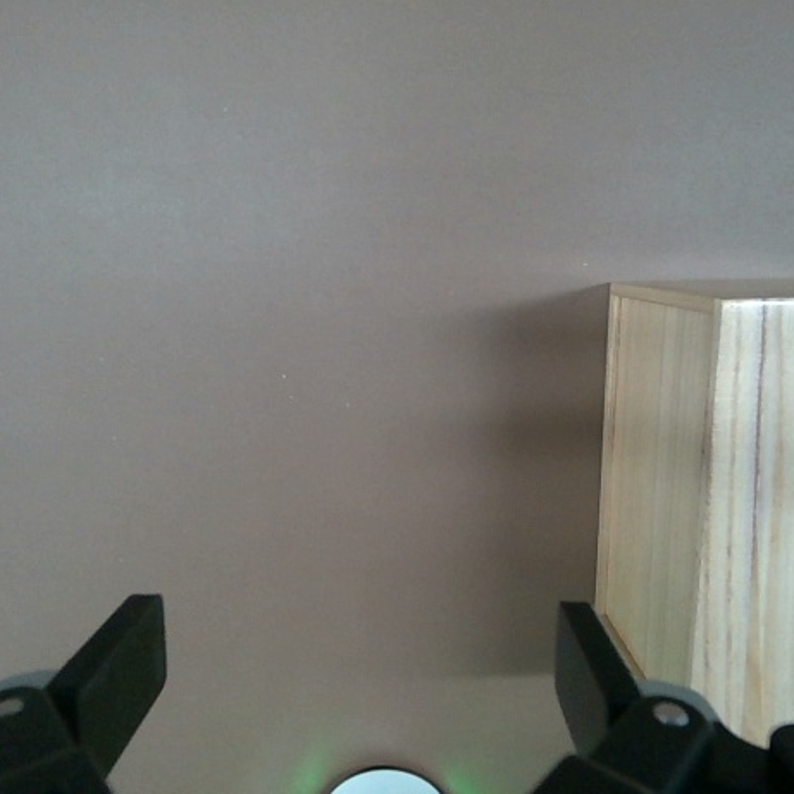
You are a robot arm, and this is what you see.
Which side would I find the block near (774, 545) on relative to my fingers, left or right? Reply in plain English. The block near (774, 545) is positioned to the gripper's right.
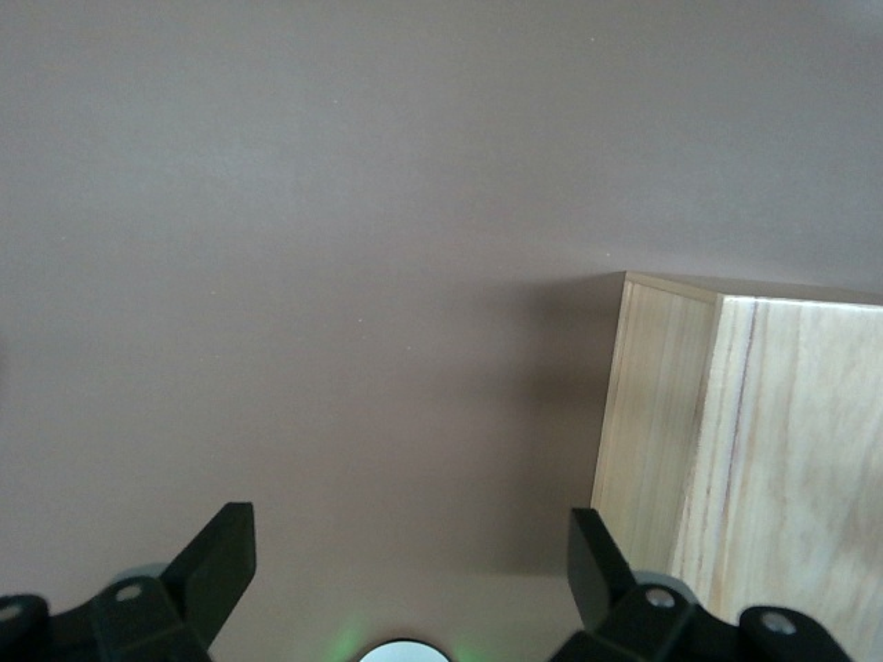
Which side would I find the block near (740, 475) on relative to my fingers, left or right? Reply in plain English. The block near (740, 475) is positioned to the gripper's right.
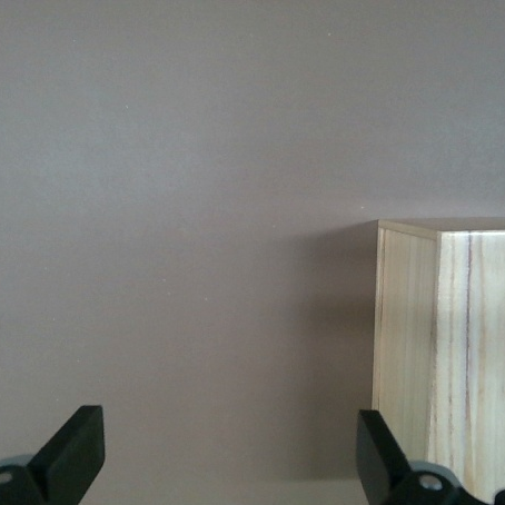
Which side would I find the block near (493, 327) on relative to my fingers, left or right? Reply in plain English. The block near (493, 327) is positioned to the gripper's right.
